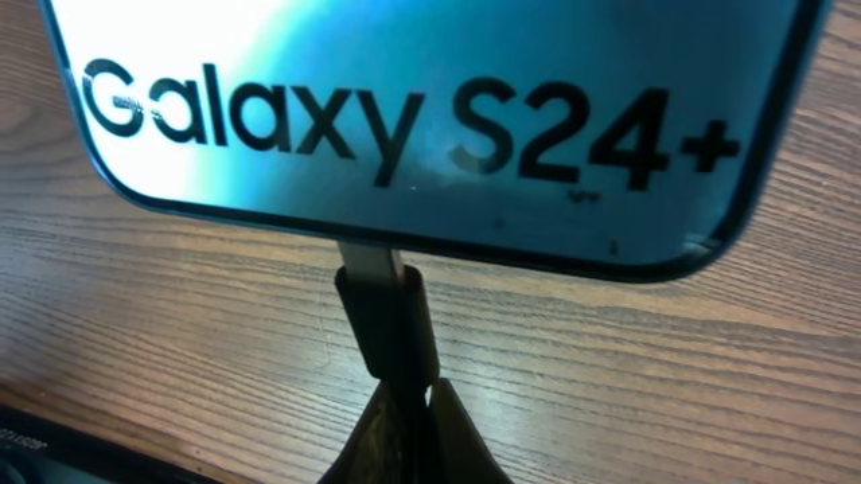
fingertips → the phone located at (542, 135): 69 millimeters
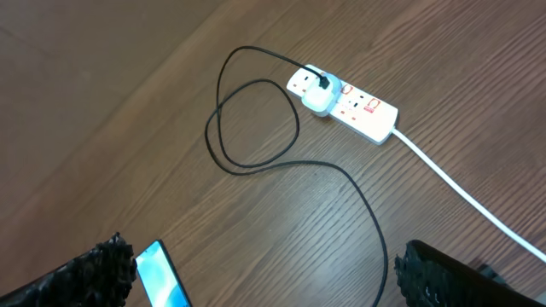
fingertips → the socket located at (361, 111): 412 millimeters
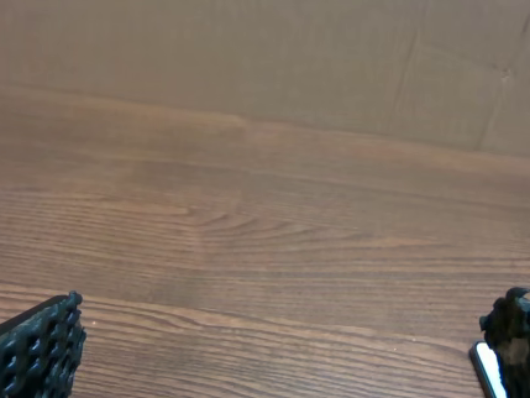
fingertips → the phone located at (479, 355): 268 millimeters
